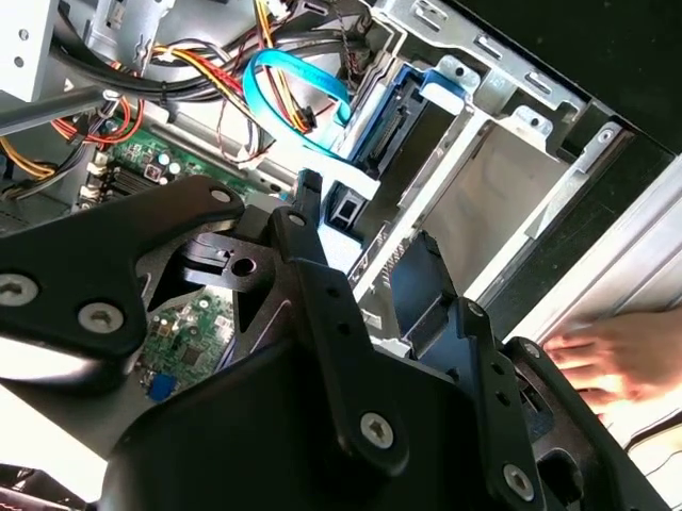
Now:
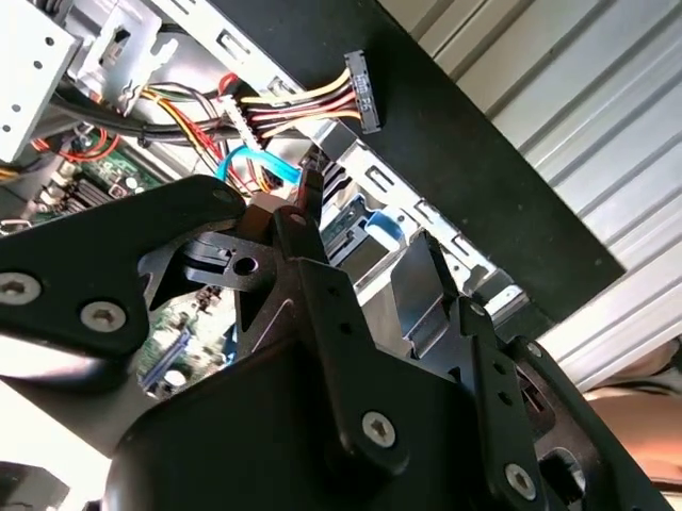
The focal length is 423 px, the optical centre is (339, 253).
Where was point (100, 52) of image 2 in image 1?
[105, 15]
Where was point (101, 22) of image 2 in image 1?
out of view
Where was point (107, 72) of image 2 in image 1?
[115, 34]
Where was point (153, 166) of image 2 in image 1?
[183, 140]
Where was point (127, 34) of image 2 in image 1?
out of view
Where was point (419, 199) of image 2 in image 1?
[478, 34]
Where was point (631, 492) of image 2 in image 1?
on the gripper
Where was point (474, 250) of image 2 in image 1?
[555, 88]
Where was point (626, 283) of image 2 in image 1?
out of view
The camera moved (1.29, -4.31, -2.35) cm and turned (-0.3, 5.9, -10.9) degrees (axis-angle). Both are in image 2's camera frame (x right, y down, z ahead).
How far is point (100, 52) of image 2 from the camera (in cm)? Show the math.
Match in image 1: (105, 15)
Lens distortion: small
Corrected for the turn = (105, 15) rotated by (0.3, -5.9, 10.9) degrees = (98, -49)
Shift in y = -49 − 52 = -101 px
Pixels from centre = -49 − 253 = -302 px
Depth = (focal length × move down − pixels from centre × move ahead) / shift = (423 × (-4.31) − (-302) × (-2.35)) / (-101) = (-1823.13 − 709.7) / (-101) = -2532.83 / (-101) = 25.1 cm
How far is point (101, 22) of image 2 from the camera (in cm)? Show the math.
Match in image 1: out of view, so can't triangulate
Depth by eye ≈ 27.5 cm
